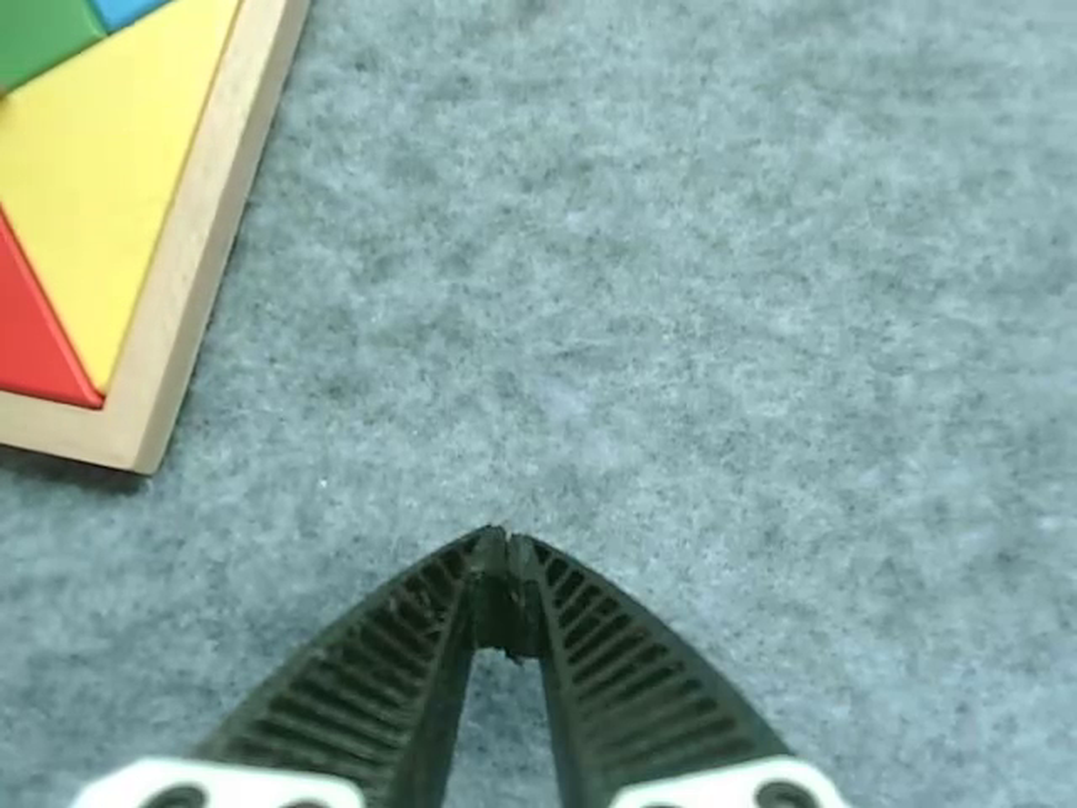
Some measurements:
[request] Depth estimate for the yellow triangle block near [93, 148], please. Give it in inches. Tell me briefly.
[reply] The depth of the yellow triangle block near [93, 148] is 5.9 inches.
